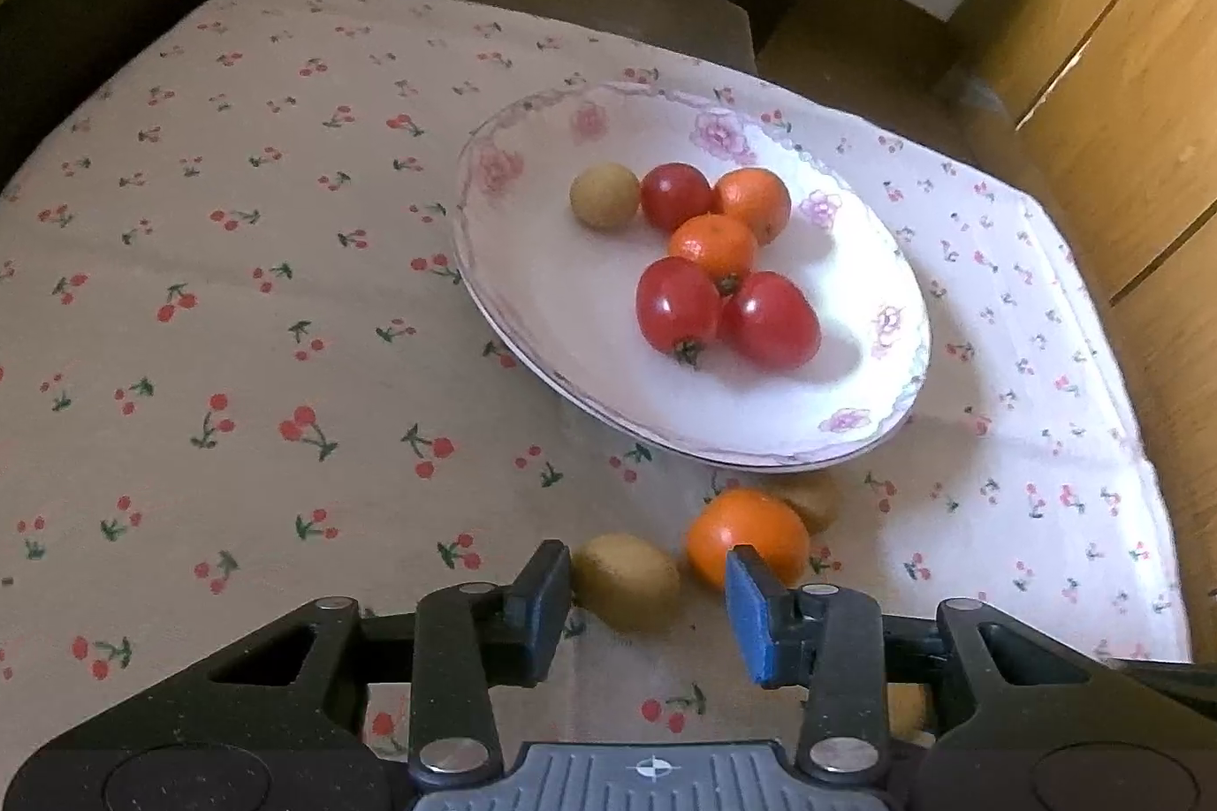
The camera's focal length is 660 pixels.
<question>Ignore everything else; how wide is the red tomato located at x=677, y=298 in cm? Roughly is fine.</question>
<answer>3 cm.</answer>
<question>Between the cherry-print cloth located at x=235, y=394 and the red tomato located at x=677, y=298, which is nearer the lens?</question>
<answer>The cherry-print cloth.</answer>
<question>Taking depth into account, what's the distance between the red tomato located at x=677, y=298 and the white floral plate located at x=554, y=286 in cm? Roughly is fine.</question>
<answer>4 cm.</answer>
